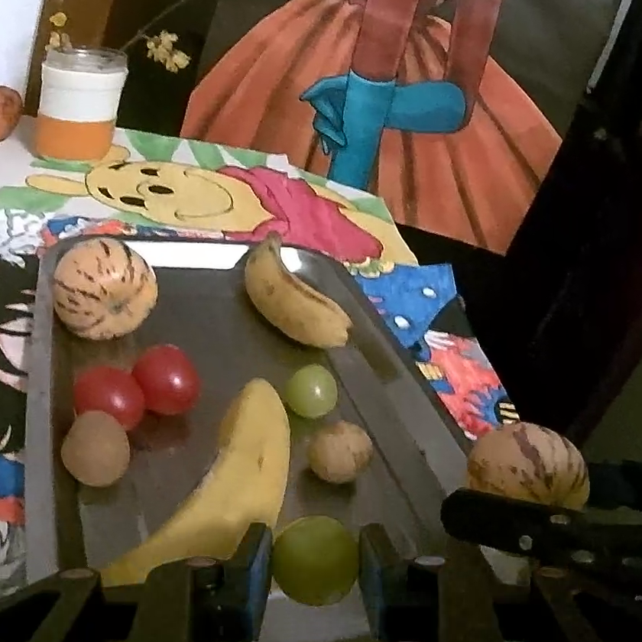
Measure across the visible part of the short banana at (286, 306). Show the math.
True size: about 3.2 cm
Edges: (270, 322), (310, 286)
Apparent size = sqrt((310 - 270)^2 + (322 - 286)^2) = 54 px
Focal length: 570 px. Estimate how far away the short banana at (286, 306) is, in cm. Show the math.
Depth = focal length * true size / apparent size = 570 * 3.2 / 54 = 33.8 cm
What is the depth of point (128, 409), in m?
0.229
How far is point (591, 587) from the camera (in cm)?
8.7
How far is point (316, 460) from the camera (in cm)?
24.7
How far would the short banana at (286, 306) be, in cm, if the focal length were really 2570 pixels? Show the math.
Depth = focal length * true size / apparent size = 2570 * 3.2 / 54 = 152.3 cm
